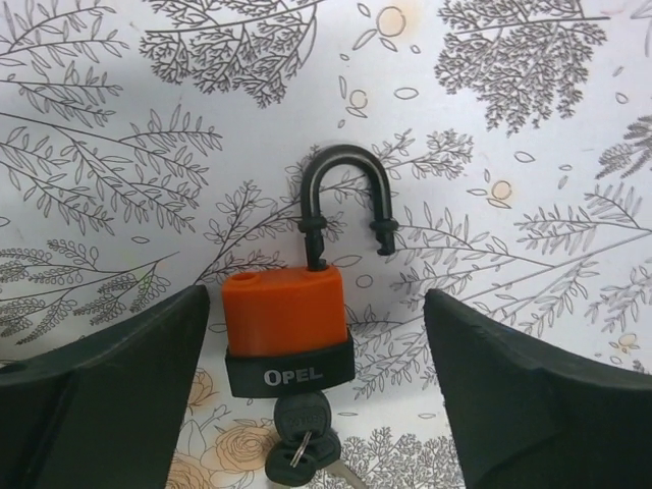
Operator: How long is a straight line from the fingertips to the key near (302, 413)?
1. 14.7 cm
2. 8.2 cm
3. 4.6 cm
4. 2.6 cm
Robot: 3.
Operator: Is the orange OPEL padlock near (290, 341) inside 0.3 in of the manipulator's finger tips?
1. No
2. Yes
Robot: 1.
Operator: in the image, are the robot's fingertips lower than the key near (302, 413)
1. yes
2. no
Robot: 2.
